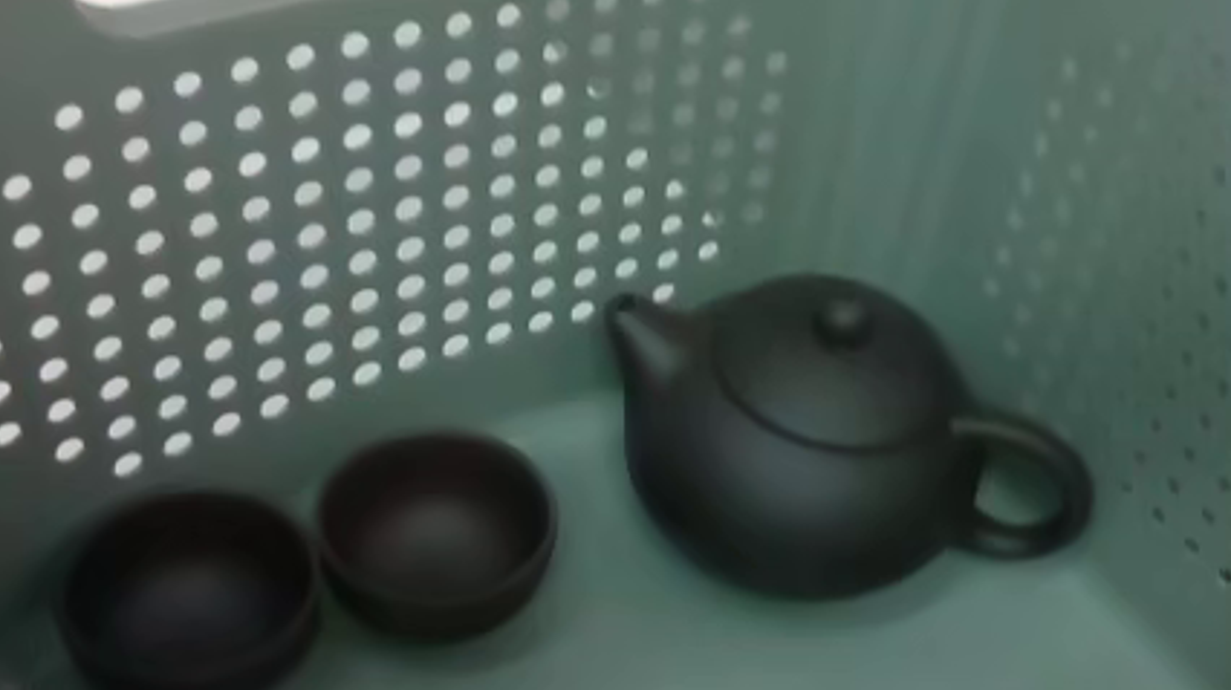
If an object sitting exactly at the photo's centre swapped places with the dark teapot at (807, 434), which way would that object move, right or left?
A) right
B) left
A
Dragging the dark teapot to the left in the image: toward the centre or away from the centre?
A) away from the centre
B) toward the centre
B
